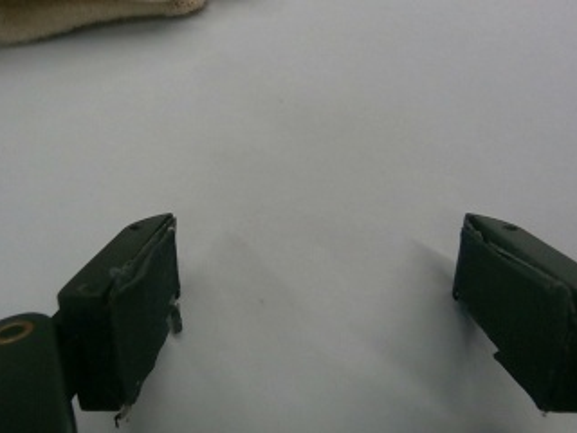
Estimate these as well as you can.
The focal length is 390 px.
What distance is the surface at x=570, y=98 from the camera at? No need to be exact.
Approximately 6 in
The surface at x=235, y=377 and the surface at x=300, y=18: how much farther off is the second one? No need to be exact.
Approximately 3 in
What depth would a depth sensor at the camera report for the surface at x=512, y=166? No need to be exact.
Approximately 5 in
The surface at x=296, y=44 is how far from the camera? No need to be exact.
Approximately 6 in
I need to know if the surface at x=457, y=139 is closer than 8.3 in to the camera. Answer yes or no.
Yes
Any idea how far the surface at x=235, y=377 is from the surface at x=110, y=271? No need to be exact.
Approximately 2 in
